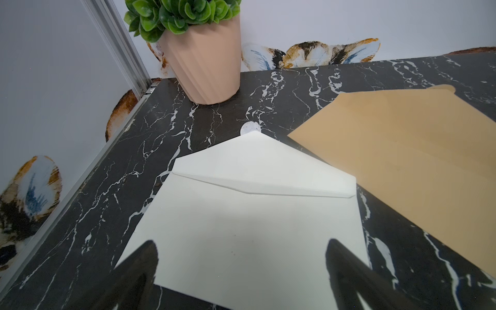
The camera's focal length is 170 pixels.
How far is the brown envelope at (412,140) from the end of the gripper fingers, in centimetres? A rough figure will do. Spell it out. Twenty-four centimetres
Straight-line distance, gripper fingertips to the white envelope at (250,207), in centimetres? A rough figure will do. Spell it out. Nine centimetres
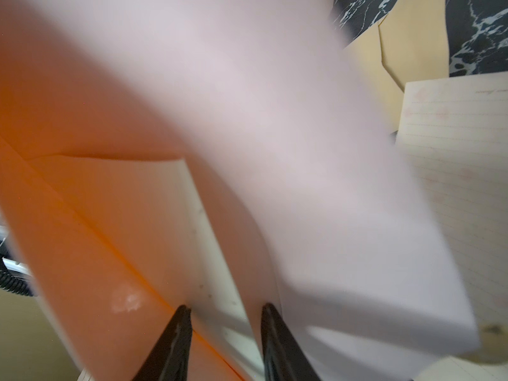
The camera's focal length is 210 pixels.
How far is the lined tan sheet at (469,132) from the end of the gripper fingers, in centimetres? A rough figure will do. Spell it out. Twenty centimetres
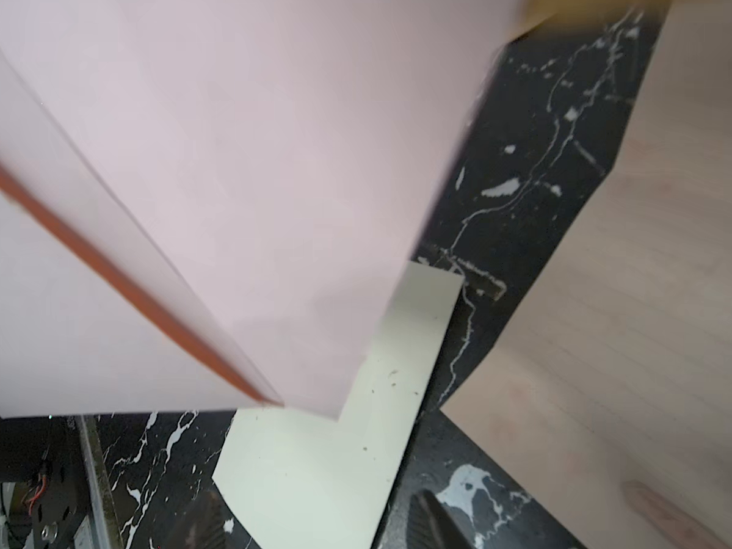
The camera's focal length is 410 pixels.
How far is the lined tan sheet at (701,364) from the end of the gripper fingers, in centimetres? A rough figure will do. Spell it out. Twelve centimetres
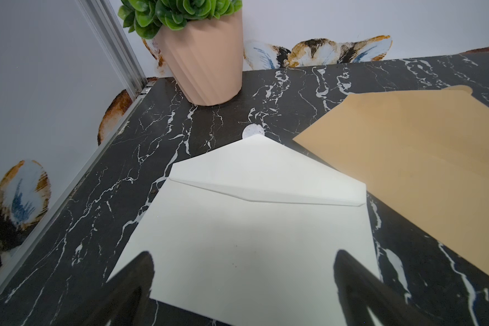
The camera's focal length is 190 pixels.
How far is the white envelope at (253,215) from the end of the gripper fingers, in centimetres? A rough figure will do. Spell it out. Nine centimetres
